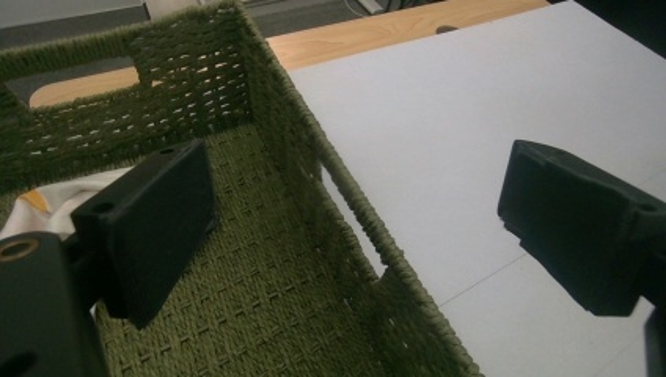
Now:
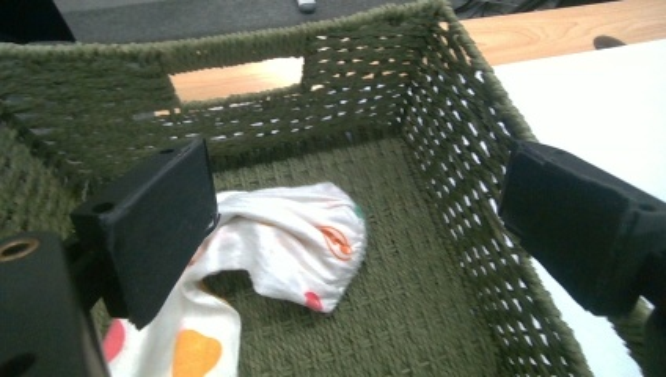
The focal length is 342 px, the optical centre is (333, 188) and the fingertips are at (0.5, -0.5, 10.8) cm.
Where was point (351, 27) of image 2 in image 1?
[161, 27]
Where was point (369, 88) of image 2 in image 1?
[209, 80]
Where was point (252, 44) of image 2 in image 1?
[73, 48]
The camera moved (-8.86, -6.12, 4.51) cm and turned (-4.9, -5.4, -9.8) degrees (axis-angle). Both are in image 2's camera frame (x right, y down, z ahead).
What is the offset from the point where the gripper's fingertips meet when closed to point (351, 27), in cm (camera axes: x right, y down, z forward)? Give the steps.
Match in image 1: (161, 27)
Lens distortion: small
Without the rotation = (161, 27) rotated by (4.9, 5.4, 9.8) degrees = (225, -28)
Disparity in x = 225 - 351 = -126 px
Pixels from centre = 225 - 333 = -108 px
Depth = (focal length * move right - pixels from centre * move ahead) / disparity = (342 * (-8.86) - (-108) * 4.51) / (-126) = (-3030.12 - (-487.08)) / (-126) = -2543.04 / (-126) = 20.2 cm
Right of the camera = (x - centre x) * depth / focal length = (351 - 333) * 20.2 / 342 = 1.1 cm
Down from the camera = (y - centre y) * depth / focal length = (27 - 188) * 20.2 / 342 = -9.5 cm
Offset = (right, down, depth) - fingertips = (1.1, -9.5, 20.2) - (0.5, -0.5, 10.8) = (0.6, -9.0, 9.4) cm
Between the fingers? no
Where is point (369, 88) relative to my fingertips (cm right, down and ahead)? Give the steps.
Match in image 1: (209, 80)
Lens distortion: small
Without the rotation = (209, 80) rotated by (4.9, 5.4, 9.8) degrees = (263, 33)
Disparity in x = 263 - 369 = -106 px
Pixels from centre = 263 - 333 = -70 px
Depth = (focal length * move right - pixels from centre * move ahead) / disparity = (342 * (-8.86) - (-70) * 4.51) / (-106) = (-3030.12 - (-315.7)) / (-106) = -2714.42 / (-106) = 25.6 cm
Right of the camera = (x - centre x) * depth / focal length = (369 - 333) * 25.6 / 342 = 2.7 cm
Down from the camera = (y - centre y) * depth / focal length = (88 - 188) * 25.6 / 342 = -7.5 cm
Offset = (right, down, depth) - fingertips = (2.7, -7.5, 25.6) - (0.5, -0.5, 10.8) = (2.2, -7.0, 14.8) cm
Between the fingers? no
